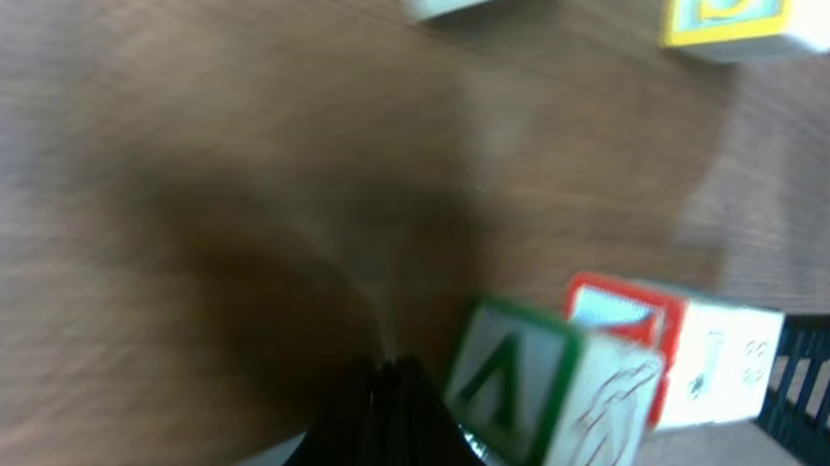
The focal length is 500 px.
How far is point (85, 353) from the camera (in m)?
0.071
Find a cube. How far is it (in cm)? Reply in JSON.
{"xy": [554, 382], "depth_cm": 8.9}
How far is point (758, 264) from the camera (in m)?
0.200
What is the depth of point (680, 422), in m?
0.113
